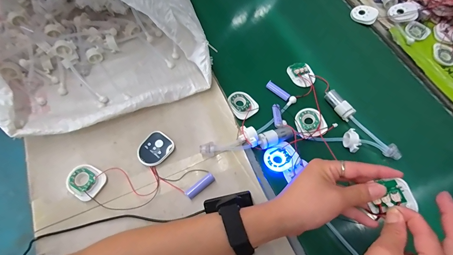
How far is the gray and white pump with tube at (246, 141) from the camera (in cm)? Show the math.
Edge pixels: (199, 147), (294, 133)
True span ~ 16.0 cm
Span in pixels = sqrt((294 - 199)**2 + (147 - 133)**2) = 96 px
Focal length ~ 250 px
Depth = focal length * true span / span in pixels = 250 * 16.0 / 96 = 41.7 cm
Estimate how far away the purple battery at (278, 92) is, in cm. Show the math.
Edge pixels: (267, 83), (288, 98)
True span ~ 5.1 cm
Span in pixels = sqrt((288 - 267)**2 + (98 - 83)**2) = 26 px
Depth = focal length * true span / span in pixels = 250 * 5.1 / 26 = 49.0 cm
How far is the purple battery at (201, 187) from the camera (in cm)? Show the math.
Edge pixels: (187, 196), (213, 175)
True span ~ 5.2 cm
Span in pixels = sqrt((213 - 187)**2 + (196 - 175)**2) = 33 px
Depth = focal length * true span / span in pixels = 250 * 5.2 / 33 = 39.4 cm
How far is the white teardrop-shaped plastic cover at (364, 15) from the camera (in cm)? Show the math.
Edge pixels: (350, 14), (378, 14)
True span ~ 6.8 cm
Span in pixels = 378 - 350 = 28 px
Depth = focal length * true span / span in pixels = 250 * 6.8 / 28 = 60.7 cm
